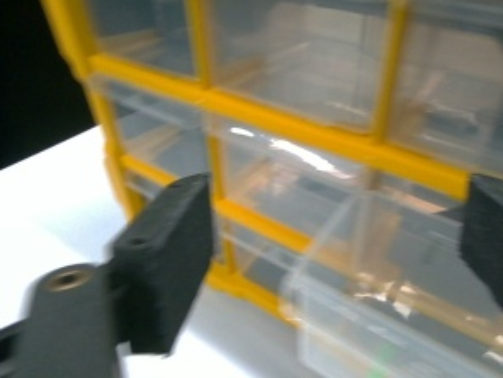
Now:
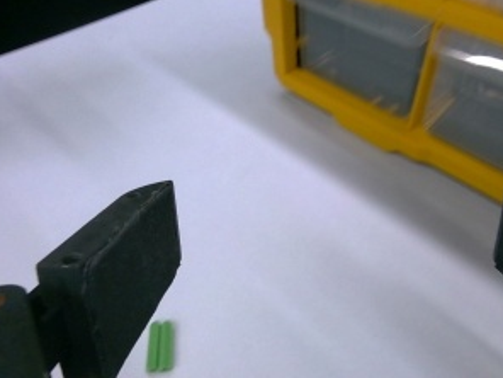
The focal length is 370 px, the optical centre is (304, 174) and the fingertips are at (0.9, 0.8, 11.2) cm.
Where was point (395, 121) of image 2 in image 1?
[219, 269]
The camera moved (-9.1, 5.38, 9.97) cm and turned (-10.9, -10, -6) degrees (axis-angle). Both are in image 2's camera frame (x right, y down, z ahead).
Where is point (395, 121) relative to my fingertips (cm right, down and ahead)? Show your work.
Same point in image 1: (219, 269)
Lens distortion: small
Corrected for the turn = (219, 269) rotated by (10.9, 10, 6) degrees = (281, 190)
Disparity in x = 281 - 395 = -114 px
Pixels from centre = 281 - 304 = -23 px
Depth = (focal length × move right - pixels from centre × move ahead) / disparity = (370 × (-9.1) - (-23) × 9.97) / (-114) = (-3367 - (-229.31)) / (-114) = -3137.69 / (-114) = 27.5 cm
Right of the camera = (x - centre x) × depth / focal length = (395 - 304) × 27.5 / 370 = 6.8 cm
Down from the camera = (y - centre y) × depth / focal length = (121 - 174) × 27.5 / 370 = -3.9 cm
From the fingertips = (right, down, depth) - fingertips = (6.8, -3.9, 27.5) - (0.9, 0.8, 11.2) = (5.9, -4.7, 16.3) cm
Between the fingers? no
